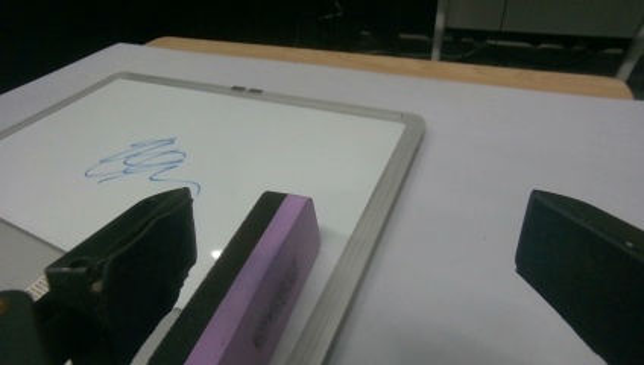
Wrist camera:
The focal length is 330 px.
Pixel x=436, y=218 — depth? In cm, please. around 23.6 cm
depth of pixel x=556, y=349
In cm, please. around 16.7 cm
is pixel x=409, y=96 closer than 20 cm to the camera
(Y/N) N
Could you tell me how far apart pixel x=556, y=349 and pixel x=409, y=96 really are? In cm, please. around 26.7 cm
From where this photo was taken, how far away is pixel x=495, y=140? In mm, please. around 294 mm
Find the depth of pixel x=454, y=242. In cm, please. around 22.0 cm
